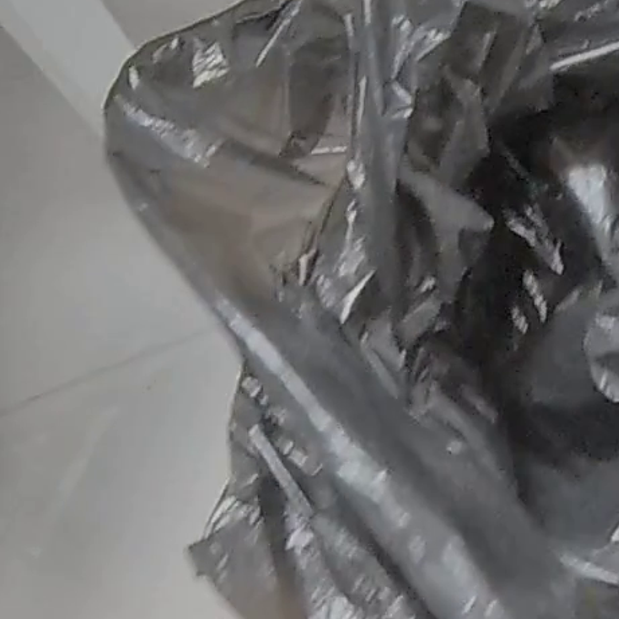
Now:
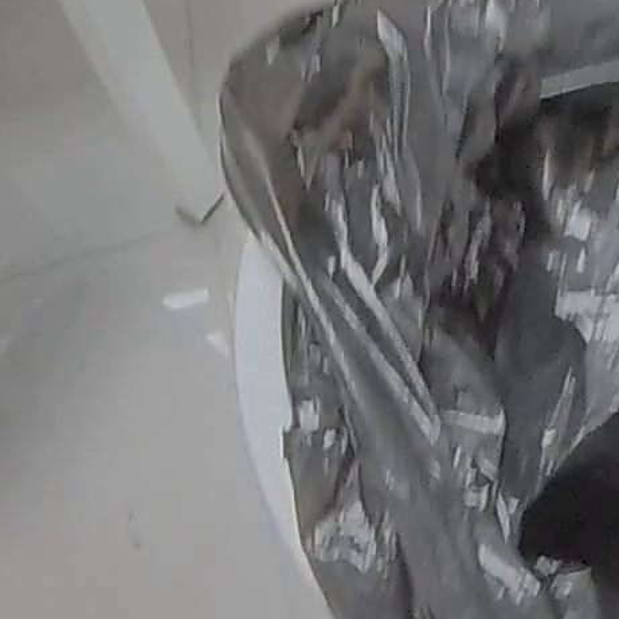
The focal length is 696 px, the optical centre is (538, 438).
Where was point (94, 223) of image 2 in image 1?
[165, 313]
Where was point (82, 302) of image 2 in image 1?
[159, 400]
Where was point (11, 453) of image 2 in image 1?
[98, 566]
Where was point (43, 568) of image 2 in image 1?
out of view
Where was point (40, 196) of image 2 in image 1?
[108, 288]
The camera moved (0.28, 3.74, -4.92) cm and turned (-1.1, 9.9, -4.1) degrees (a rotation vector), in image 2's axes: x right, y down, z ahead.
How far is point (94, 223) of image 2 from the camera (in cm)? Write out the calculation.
Match in image 1: (165, 313)
Lens distortion: too large to triangulate
Depth ≈ 39.4 cm
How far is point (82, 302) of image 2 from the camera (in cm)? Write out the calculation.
Match in image 1: (159, 400)
Lens distortion: too large to triangulate
Depth ≈ 38.2 cm
